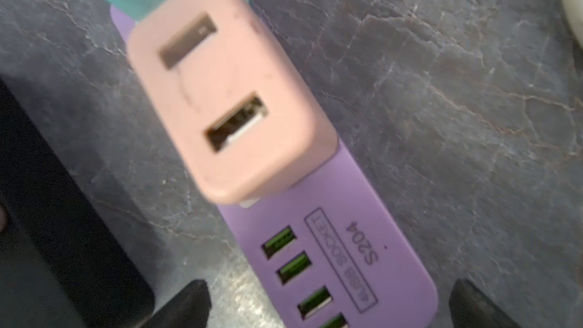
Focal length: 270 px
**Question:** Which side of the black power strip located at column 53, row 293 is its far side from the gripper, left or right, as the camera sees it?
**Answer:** left

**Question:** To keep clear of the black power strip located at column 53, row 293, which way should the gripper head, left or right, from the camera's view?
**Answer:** right

